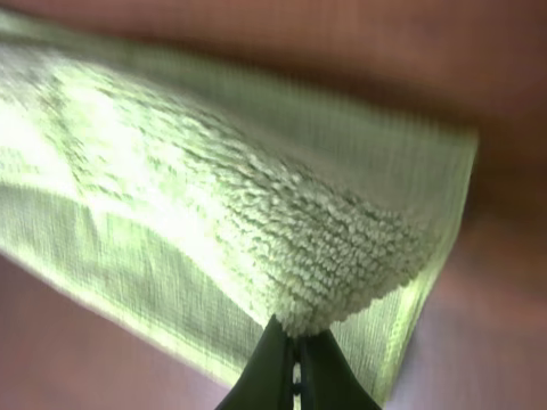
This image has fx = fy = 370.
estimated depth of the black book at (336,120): Not in frame.
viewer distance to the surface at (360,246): 110 mm.
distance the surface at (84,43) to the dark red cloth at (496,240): No dark red cloth in view.
